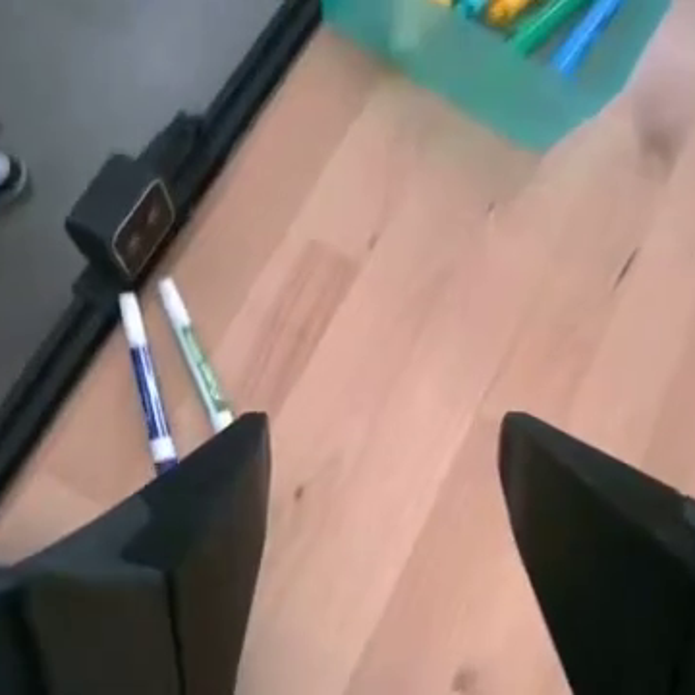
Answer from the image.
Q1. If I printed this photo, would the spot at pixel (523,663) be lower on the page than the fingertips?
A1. yes

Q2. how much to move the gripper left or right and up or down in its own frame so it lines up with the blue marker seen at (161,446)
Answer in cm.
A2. 9.0 centimeters left, 9.9 centimeters down

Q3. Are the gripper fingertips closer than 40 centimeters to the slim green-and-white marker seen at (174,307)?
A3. yes

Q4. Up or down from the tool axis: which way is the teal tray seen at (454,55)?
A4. up

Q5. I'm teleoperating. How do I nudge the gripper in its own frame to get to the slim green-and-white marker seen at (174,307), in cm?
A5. 8.9 centimeters left, 4.0 centimeters down, 22.6 centimeters forward

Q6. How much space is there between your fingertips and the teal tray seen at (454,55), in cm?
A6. about 31.5 centimeters

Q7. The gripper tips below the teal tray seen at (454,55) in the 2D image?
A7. yes

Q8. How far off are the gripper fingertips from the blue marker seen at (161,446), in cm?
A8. about 22.6 centimeters

